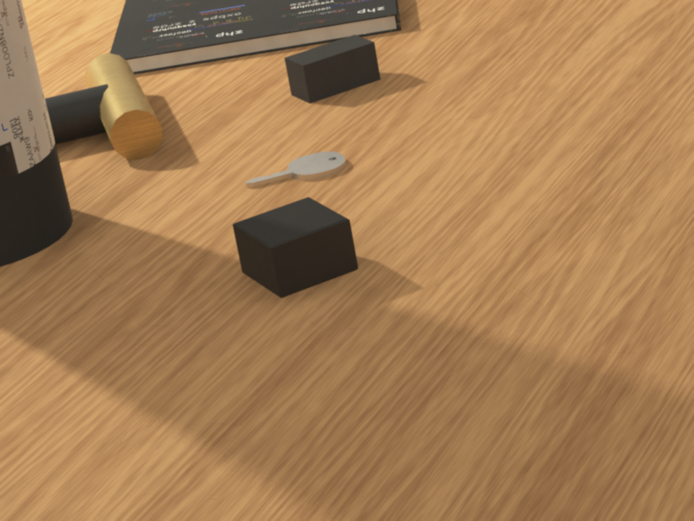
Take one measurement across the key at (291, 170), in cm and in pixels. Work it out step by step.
Real size ≈ 4.5 cm
Edge pixels: (252, 179), (345, 160)
Size in the image = √((345 − 252)² + (179 − 160)²) = 95 px
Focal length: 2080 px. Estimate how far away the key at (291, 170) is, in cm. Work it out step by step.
Distance = focal length × real size ÷ size in the image = 2080 × 4.5 ÷ 95 = 98.5 cm
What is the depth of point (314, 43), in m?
1.20
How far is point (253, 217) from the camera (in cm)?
90.1
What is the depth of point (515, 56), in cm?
111.9
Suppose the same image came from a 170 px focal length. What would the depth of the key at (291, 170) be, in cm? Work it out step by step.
Distance = focal length × real size ÷ size in the image = 170 × 4.5 ÷ 95 = 8.1 cm
